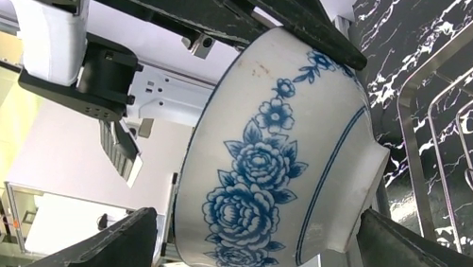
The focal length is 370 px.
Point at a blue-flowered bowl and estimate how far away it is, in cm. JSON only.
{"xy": [285, 163], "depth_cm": 12.1}
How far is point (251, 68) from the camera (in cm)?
12.5
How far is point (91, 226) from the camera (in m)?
3.141
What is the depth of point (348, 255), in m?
0.529
